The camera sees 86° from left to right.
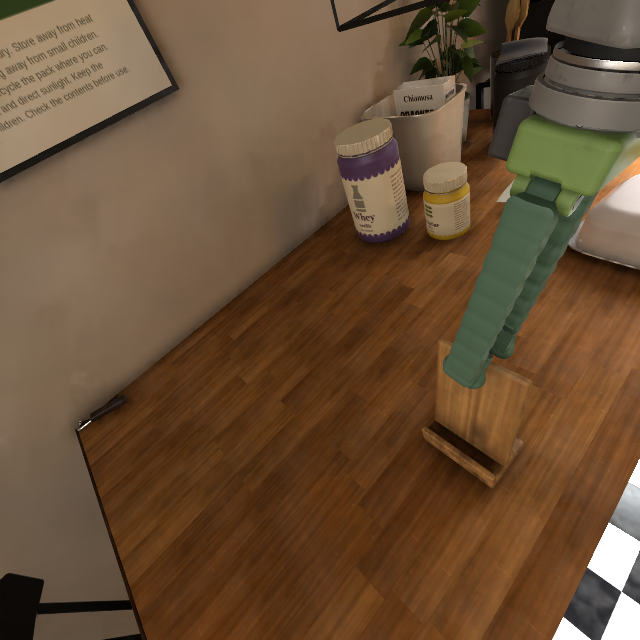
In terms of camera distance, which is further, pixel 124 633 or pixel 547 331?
pixel 124 633

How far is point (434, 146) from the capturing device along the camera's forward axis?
0.82m

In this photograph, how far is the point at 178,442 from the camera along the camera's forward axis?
0.61m

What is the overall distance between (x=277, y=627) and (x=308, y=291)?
57.8 centimetres

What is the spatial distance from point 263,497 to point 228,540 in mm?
68

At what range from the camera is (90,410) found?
739mm

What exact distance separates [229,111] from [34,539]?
101.8 centimetres

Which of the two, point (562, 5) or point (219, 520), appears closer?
point (562, 5)

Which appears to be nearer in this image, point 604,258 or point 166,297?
point 604,258

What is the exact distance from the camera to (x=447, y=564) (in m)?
0.38

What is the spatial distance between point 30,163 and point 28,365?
1.163 ft

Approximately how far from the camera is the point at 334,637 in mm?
366

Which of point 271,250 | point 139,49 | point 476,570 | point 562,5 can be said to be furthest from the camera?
point 271,250

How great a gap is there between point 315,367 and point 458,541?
33.5cm

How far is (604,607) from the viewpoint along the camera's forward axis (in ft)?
3.13

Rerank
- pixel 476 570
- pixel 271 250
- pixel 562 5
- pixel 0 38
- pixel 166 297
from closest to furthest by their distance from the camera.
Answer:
1. pixel 562 5
2. pixel 476 570
3. pixel 0 38
4. pixel 166 297
5. pixel 271 250

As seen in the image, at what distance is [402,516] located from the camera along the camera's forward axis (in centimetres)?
42.3

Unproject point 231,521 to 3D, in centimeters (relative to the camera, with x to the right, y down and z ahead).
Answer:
(-12.5, 28.5, 48.6)

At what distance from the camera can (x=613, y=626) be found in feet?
3.03

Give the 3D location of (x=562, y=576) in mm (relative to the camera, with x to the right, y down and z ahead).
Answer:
(242, 256, 343)

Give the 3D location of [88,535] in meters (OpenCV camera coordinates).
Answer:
(-0.569, 0.529, 0.844)

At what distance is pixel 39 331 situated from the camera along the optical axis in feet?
2.06

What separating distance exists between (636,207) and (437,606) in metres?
0.63
